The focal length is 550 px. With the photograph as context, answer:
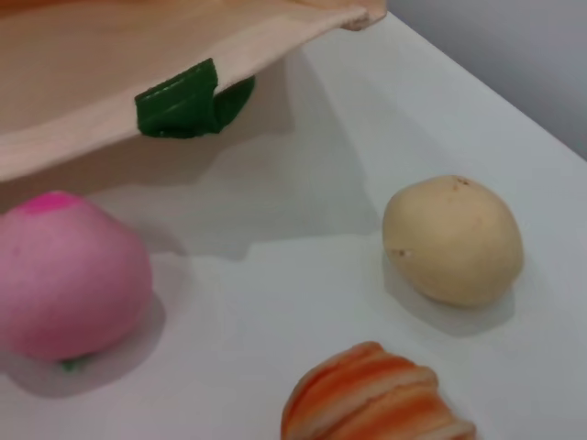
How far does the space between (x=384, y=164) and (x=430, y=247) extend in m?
0.102

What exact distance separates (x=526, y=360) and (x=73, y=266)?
0.208 metres

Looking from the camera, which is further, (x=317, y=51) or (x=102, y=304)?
(x=317, y=51)

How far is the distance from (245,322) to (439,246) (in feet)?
0.324

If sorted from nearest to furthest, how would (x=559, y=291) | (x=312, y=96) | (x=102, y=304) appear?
(x=102, y=304) → (x=559, y=291) → (x=312, y=96)

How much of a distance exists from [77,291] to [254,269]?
97 millimetres

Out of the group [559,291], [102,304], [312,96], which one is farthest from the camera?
[312,96]

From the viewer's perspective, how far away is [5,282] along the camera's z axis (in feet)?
0.671

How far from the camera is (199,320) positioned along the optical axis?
26.7cm

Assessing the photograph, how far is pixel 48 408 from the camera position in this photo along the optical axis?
0.778ft

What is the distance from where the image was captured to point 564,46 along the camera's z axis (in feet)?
1.248

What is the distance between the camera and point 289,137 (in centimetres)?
35.3

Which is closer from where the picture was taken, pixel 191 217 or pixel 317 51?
pixel 191 217

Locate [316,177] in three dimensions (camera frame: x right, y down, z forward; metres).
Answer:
(0.010, -0.026, 0.333)

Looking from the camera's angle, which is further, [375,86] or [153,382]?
[375,86]

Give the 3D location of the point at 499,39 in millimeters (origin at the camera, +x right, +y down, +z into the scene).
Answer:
(151, -138, 424)

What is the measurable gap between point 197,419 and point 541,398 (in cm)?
15.5

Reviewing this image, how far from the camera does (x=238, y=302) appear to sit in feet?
0.901

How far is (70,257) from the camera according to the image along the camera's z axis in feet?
0.695

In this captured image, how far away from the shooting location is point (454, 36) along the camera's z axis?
461 mm

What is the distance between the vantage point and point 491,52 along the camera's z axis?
434mm

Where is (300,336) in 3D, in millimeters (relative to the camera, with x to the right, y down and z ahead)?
(0, 55, 266)
